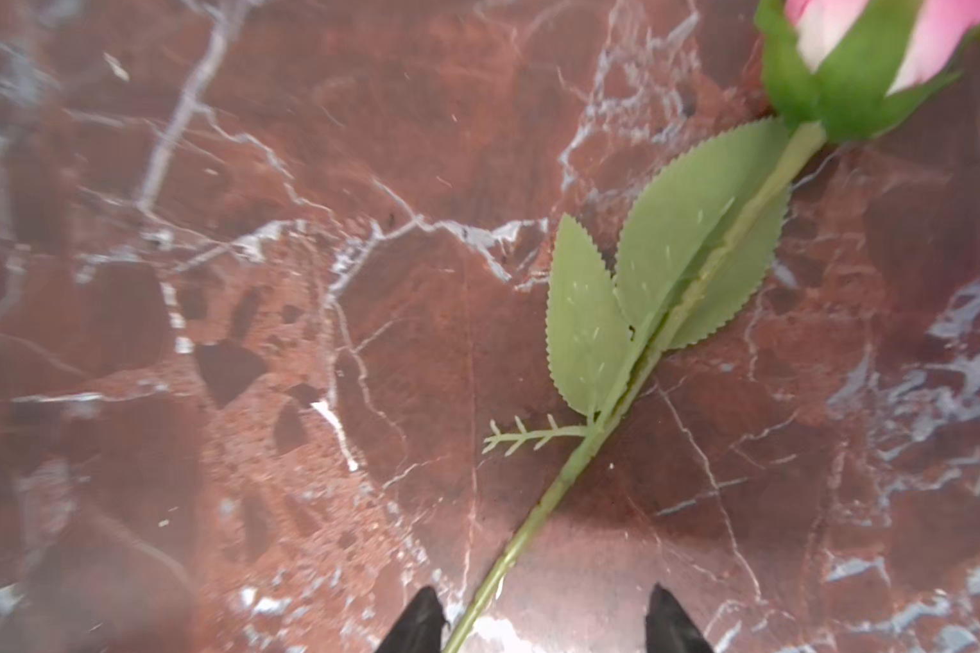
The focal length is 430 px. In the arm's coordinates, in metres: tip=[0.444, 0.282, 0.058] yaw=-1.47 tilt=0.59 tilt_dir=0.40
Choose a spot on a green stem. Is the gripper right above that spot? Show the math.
Green stem: at (807, 139)
Spot straight below the gripper: (559, 543)
Offset right in the picture: about 0.070 m
Offset up in the picture: about 0.107 m
Picture right, in the arm's axes = (cos(yaw), sin(yaw)) = (cos(-1.47), sin(-1.47)) = (0.101, -0.995)
Picture up, in the arm's axes = (-sin(yaw), cos(yaw)) = (0.995, 0.101)
Move = offset right * picture right + offset up * picture up = 0.070 * (0.101, -0.995) + 0.107 * (0.995, 0.101) = (0.114, -0.059) m
Goal = tip + move = (0.444, 0.282) + (0.114, -0.059) = (0.558, 0.223) m
Distance to move = sqrt(0.114^2 + (-0.059)^2) = 0.128 m
Lined up (within 0.02 m)? 0.128 >= 0.02, so no
